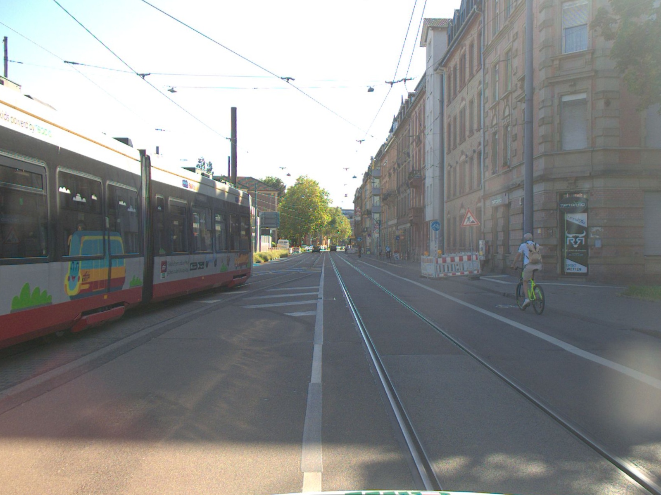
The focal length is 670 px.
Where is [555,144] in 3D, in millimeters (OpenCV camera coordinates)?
(8901, -3881, 25994)

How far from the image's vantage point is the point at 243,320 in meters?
13.2

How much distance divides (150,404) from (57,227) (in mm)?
3958

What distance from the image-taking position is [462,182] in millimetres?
43123

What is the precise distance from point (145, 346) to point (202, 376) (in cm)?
253

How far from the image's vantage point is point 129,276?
1255cm

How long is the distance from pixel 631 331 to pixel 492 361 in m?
4.55

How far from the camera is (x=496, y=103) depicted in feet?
112

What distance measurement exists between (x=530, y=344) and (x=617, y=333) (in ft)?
7.29

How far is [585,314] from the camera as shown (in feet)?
48.2

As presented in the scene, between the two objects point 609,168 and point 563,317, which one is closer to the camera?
point 563,317

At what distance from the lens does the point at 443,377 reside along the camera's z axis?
7790mm

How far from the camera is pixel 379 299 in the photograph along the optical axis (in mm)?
18931

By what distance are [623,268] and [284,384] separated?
20888 millimetres

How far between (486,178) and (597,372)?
29.0m

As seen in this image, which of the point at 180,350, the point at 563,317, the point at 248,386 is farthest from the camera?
the point at 563,317

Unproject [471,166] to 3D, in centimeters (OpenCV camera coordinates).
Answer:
(872, -480, 4078)

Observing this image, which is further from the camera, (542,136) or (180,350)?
(542,136)

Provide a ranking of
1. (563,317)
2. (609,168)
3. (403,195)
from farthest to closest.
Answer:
(403,195), (609,168), (563,317)

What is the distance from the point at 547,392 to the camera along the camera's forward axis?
22.9 feet

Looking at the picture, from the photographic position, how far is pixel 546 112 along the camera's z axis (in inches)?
1034

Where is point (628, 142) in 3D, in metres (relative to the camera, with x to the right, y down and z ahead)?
(11.26, -3.79, 24.63)

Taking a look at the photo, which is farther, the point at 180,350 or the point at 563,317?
the point at 563,317
